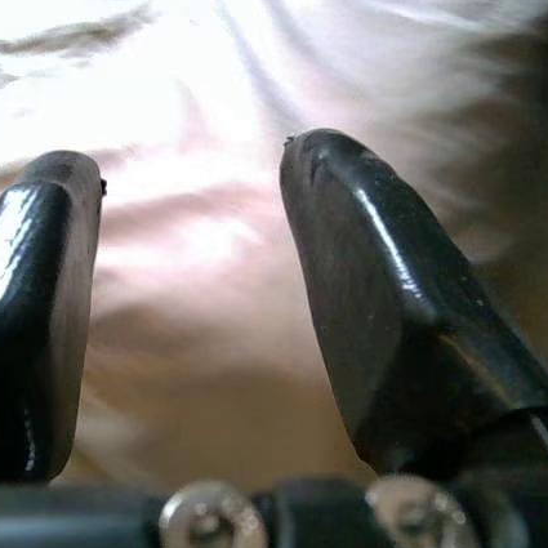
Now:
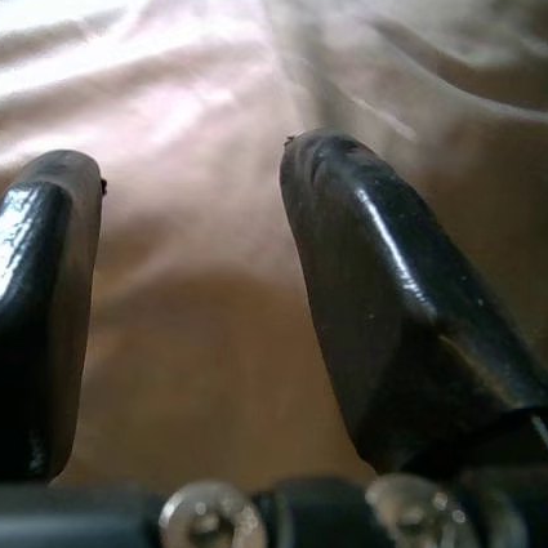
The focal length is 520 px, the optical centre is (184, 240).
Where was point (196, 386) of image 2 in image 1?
[231, 410]
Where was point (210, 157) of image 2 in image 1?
[233, 255]
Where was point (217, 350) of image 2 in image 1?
[247, 386]
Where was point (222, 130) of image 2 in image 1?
[238, 235]
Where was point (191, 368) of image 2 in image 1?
[228, 398]
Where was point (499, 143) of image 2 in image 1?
hidden
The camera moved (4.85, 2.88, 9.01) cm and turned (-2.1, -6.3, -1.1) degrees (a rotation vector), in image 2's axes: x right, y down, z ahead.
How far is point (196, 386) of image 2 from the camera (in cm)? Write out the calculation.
Same point in image 1: (231, 410)
Lens distortion: small
Without the rotation = (231, 410) rotated by (2.1, 6.3, 1.1) degrees = (285, 393)
Shift in x = 285 - 196 = 89 px
Pixels from centre = 285 - 184 = 101 px
Depth = (focal length * move right - pixels from centre * move ahead) / shift = (520 * 4.85 - 101 * 9.01) / 89 = (2522 - 910.01) / 89 = 1611.99 / 89 = 18.1 cm
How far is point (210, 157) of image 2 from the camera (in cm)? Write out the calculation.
Same point in image 1: (233, 255)
Lens distortion: small
Without the rotation = (233, 255) rotated by (2.1, 6.3, 1.1) degrees = (291, 238)
Shift in x = 291 - 210 = 81 px
Pixels from centre = 291 - 184 = 107 px
Depth = (focal length * move right - pixels from centre * move ahead) / shift = (520 * 4.85 - 107 * 9.01) / 81 = (2522 - 964.07) / 81 = 1557.93 / 81 = 19.2 cm
